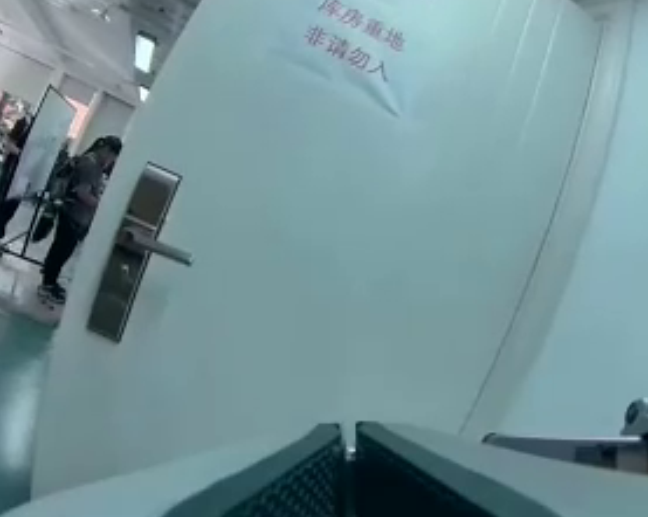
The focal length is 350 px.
### Of point (15,160) and point (171,333), which sits deeper in the scene?
point (15,160)

### From this vantage point, how far off is point (571,370)? Give it in centimeters. Leave out the unit.
63.0

### Depth estimate for point (139,415), please. Give it in centimeters. Leave out the unit.
64.9

### how far apart point (15,160) and point (571,370)
Give it in centimeters. Leave out the unit.
371.4

### In the actual world, point (200,120) is how far from point (171,333)? Give it in centimeters. Leave out the unit.
41.2

### What's the distance to point (506,394) from the camera position? Give it in centimeters. Leave out the unit.
73.5

### Determine the distance from point (363,340) to point (139,415). Give it in centimeters. Leave out the unit.
49.2

### Range to point (200,120)? Give it in centimeters. Leave out the unit.
62.5

